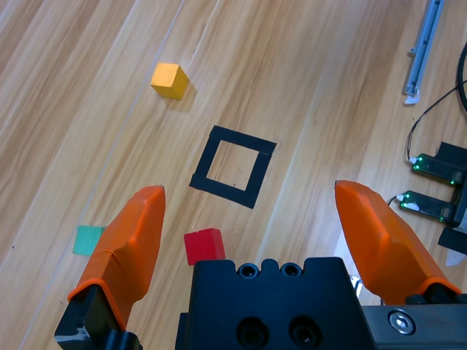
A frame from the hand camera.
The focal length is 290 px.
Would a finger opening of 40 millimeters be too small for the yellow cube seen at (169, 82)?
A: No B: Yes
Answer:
B
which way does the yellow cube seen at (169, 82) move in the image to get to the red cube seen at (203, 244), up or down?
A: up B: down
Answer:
B
